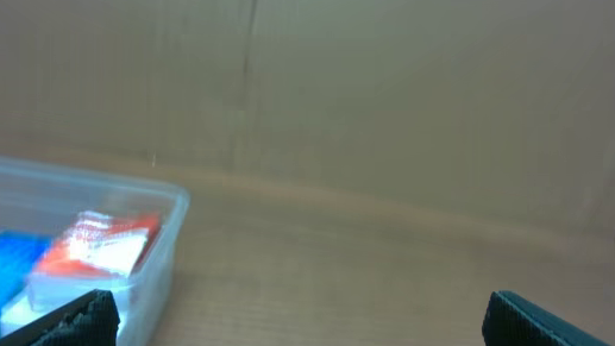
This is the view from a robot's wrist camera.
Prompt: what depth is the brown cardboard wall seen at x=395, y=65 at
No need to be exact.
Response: 59 centimeters

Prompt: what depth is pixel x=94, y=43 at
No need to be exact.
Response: 58 centimeters

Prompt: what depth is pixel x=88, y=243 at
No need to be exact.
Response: 30 centimeters

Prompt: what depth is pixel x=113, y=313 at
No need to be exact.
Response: 9 centimeters

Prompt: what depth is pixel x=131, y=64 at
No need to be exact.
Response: 59 centimeters

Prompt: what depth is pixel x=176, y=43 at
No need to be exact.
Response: 58 centimeters

